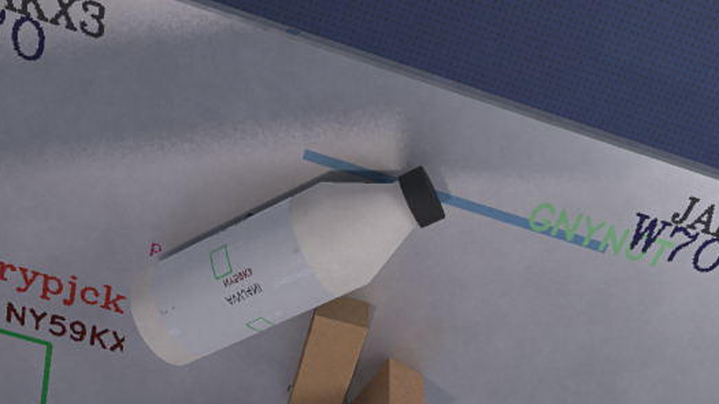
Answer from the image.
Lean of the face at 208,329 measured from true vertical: 77 degrees
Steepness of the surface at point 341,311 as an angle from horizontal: 90 degrees
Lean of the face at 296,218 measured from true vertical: 35 degrees
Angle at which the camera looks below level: 69 degrees
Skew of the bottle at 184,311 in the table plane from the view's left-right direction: 28 degrees
